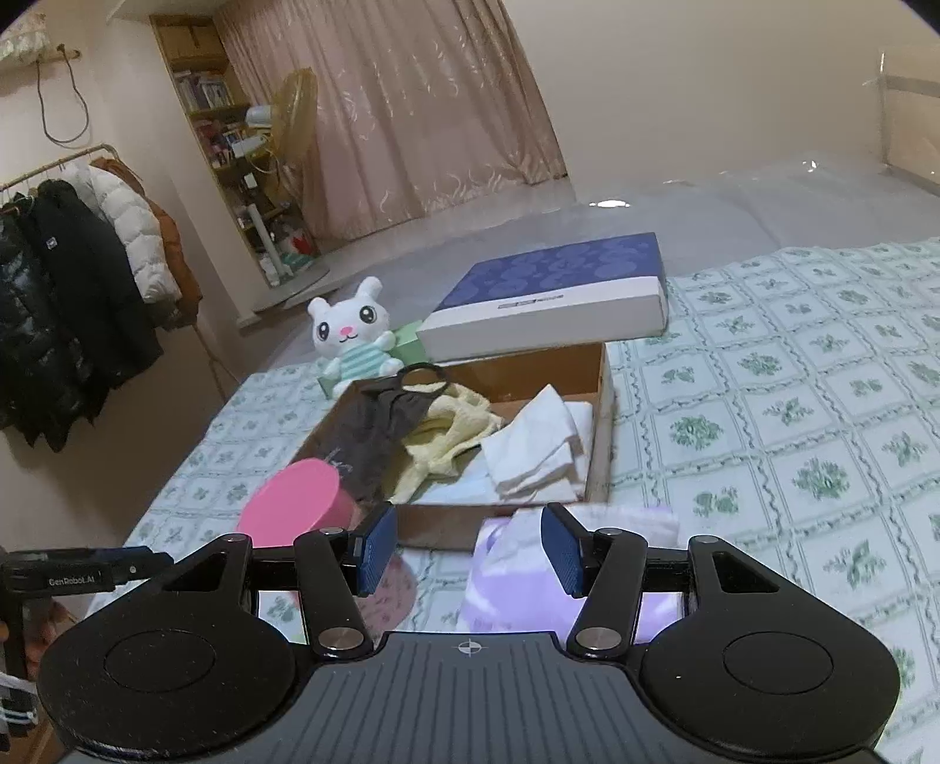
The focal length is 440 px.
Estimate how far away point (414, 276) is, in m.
1.128
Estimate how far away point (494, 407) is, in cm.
52.3
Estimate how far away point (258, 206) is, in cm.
160.9
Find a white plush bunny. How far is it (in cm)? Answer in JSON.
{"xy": [351, 329], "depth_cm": 62.8}
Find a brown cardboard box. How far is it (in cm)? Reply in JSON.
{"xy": [579, 369], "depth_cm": 46.4}
